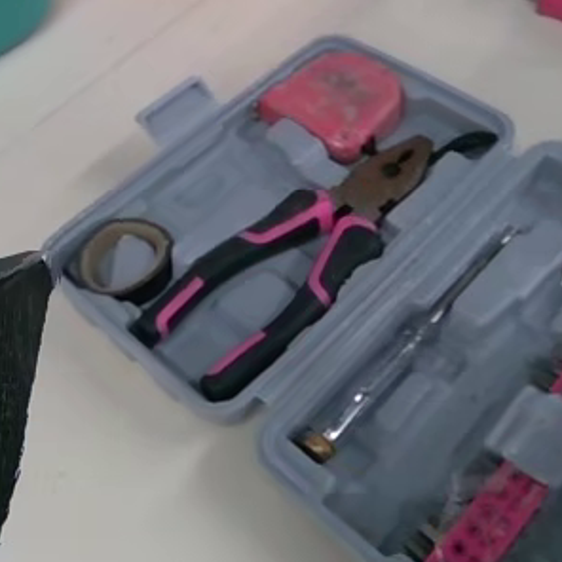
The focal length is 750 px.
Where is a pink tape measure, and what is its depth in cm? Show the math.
Location: (344, 97)
Edges: (294, 76), (391, 130)
Size in pixels = √((391 − 294)² + (130 − 76)²) = 111 px
True size ≈ 5.7 cm
Depth = focal length × true size / size in pixels = 750 × 5.7 / 111 = 38.5 cm
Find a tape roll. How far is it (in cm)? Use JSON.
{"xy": [103, 240], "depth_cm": 33.2}
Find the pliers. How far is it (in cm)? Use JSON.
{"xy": [348, 211], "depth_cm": 32.4}
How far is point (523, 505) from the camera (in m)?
0.236
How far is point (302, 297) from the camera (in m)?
0.298
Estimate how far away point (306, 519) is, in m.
0.257
